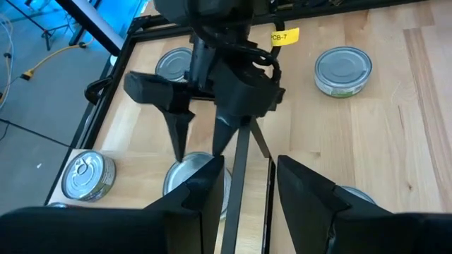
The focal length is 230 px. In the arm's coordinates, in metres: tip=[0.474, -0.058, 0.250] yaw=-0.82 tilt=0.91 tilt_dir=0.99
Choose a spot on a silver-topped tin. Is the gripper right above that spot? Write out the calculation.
Silver-topped tin: pixel (182, 169)
Where the gripper would land: (288, 229)
Offset right in the image ~ -0.115 m
Offset up in the image ~ 0.063 m
Image right, in the arm's axes = (cos(yaw), sin(yaw)) = (cos(-0.82), sin(-0.82)) = (0.682, -0.731)
Image up, in the arm's axes = (-sin(yaw), cos(yaw)) = (0.731, 0.682)
Move = offset right * image right + offset up * image up = -0.115 * (0.682, -0.731) + 0.063 * (0.731, 0.682) = (-0.032, 0.127) m
Target = tip + move = (0.474, -0.058) + (-0.032, 0.127) = (0.442, 0.069) m
Length of the move = sqrt((-0.032)**2 + 0.127**2) = 0.131 m
Lined up (within 0.02 m)? 0.131 >= 0.02, so no
